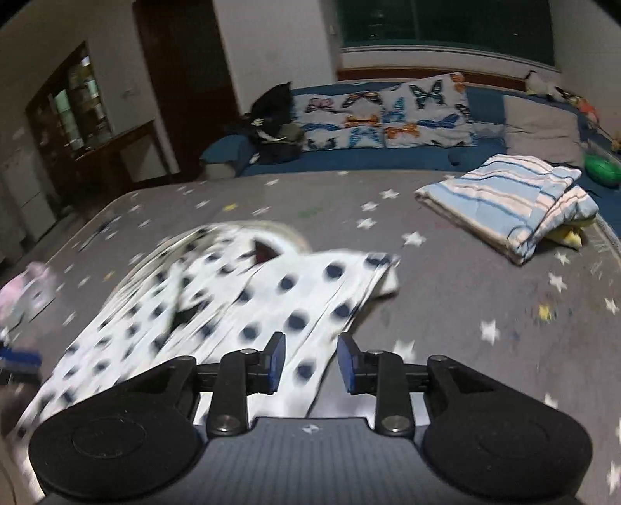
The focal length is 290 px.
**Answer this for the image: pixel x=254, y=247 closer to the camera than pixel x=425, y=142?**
yes

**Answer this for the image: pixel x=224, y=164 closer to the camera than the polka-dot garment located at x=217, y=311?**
no

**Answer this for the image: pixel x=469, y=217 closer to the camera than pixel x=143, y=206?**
yes

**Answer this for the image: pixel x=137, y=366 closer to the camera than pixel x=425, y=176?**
yes

